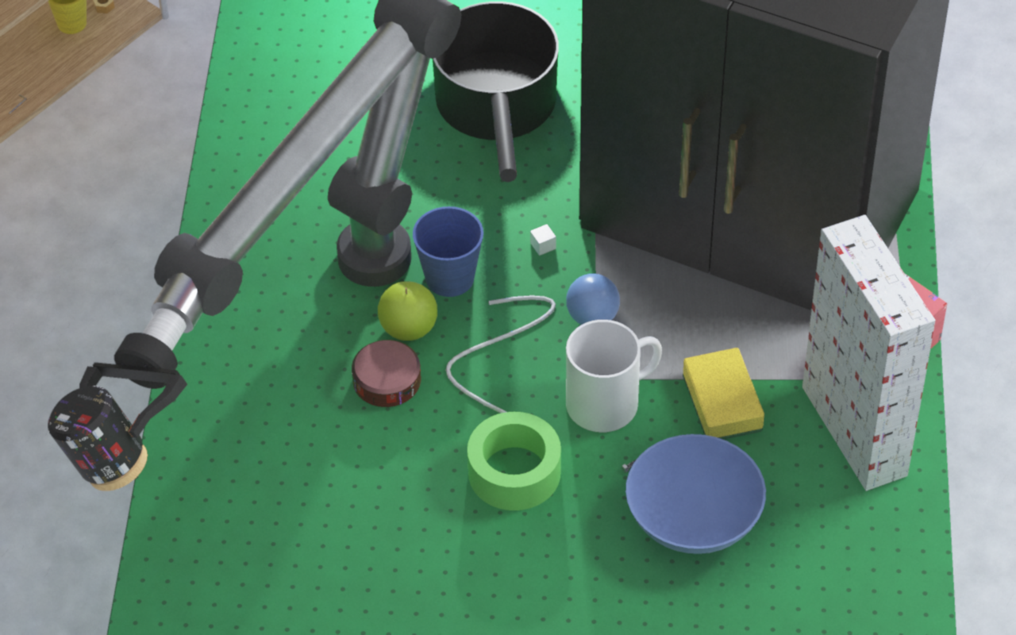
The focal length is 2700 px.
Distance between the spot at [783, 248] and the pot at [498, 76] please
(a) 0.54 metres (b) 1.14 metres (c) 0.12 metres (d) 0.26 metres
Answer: (a) 0.54 metres
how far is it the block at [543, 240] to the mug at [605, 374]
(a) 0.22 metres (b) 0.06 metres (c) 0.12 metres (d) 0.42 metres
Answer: (a) 0.22 metres
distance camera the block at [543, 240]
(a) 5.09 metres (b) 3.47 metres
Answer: (b) 3.47 metres
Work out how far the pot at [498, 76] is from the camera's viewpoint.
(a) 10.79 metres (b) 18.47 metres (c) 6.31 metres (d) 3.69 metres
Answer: (d) 3.69 metres
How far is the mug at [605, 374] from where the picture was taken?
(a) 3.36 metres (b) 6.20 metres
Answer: (a) 3.36 metres
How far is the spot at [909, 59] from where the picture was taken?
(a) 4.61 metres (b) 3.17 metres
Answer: (b) 3.17 metres
